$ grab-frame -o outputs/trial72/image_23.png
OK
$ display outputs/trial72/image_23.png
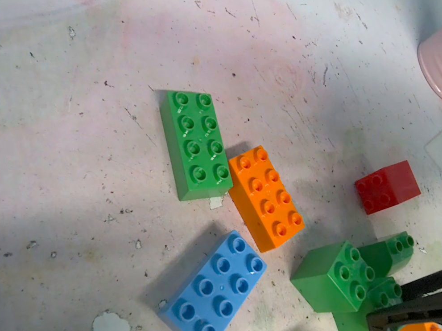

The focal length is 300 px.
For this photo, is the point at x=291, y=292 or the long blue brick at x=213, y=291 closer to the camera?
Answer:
The long blue brick at x=213, y=291
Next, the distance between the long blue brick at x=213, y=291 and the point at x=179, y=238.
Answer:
4.2 cm
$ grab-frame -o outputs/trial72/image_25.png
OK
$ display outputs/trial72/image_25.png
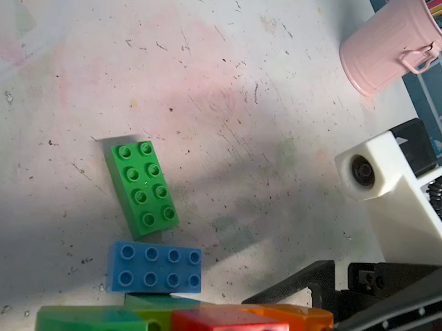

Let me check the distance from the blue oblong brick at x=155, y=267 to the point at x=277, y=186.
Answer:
16.0 cm
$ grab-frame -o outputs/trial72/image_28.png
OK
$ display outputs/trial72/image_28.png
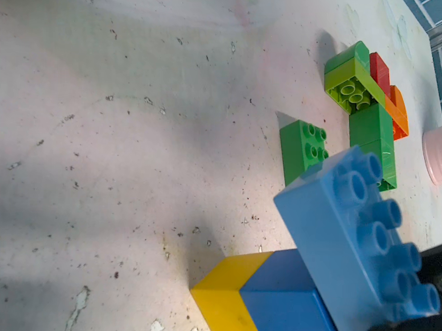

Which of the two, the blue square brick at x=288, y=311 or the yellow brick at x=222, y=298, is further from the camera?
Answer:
The yellow brick
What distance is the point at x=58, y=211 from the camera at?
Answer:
12.6 cm
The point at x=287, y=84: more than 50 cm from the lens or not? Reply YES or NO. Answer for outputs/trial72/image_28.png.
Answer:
NO
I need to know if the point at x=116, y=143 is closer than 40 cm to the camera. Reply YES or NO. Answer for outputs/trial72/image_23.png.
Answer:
YES
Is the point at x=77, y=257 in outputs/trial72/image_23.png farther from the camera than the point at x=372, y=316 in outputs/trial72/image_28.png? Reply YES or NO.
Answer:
YES
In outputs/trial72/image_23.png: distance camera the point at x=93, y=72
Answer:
20.6 cm
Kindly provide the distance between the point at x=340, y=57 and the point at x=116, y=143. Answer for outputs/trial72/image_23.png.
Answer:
26.0 cm
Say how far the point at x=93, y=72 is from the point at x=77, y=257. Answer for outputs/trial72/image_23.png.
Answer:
11.1 cm
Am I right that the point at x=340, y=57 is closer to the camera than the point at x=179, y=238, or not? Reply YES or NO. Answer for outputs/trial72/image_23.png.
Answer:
NO
